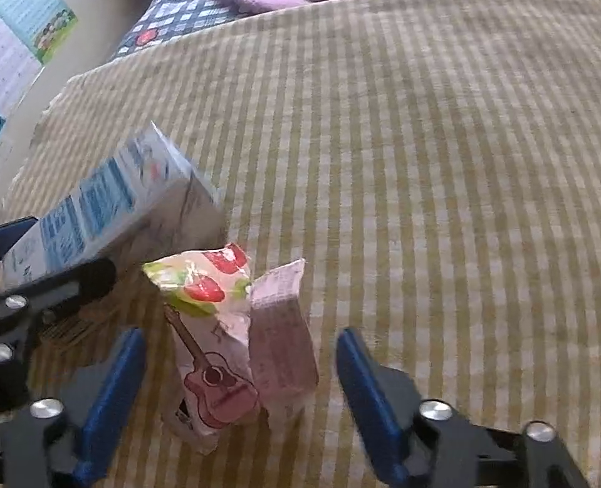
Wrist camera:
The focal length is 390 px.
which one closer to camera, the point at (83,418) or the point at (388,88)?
The point at (83,418)
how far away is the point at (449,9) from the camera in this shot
Approximately 0.208 meters
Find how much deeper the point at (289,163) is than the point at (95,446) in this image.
Approximately 0.117 meters
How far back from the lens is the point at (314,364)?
Approximately 0.120 meters
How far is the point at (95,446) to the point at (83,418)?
Approximately 0.007 meters
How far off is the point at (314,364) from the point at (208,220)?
Approximately 0.077 meters
